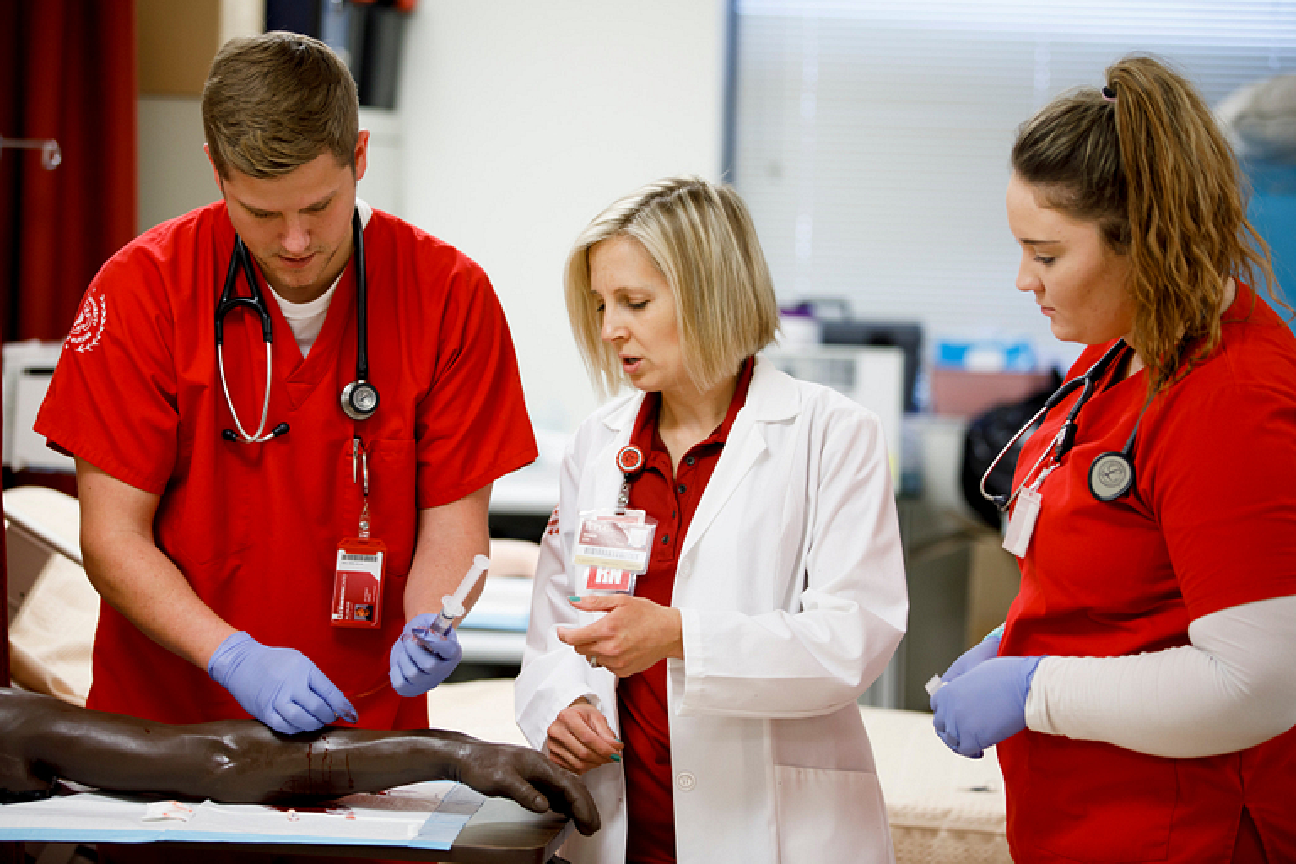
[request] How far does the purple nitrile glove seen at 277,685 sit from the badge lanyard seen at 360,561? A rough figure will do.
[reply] 0.2 meters.
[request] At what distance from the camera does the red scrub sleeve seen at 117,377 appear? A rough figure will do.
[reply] 1.7 meters.
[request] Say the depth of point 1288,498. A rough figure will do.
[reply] 1.3 meters.
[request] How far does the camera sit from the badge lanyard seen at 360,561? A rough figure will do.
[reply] 1.7 meters.
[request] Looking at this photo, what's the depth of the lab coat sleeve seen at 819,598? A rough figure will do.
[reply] 1.6 meters.
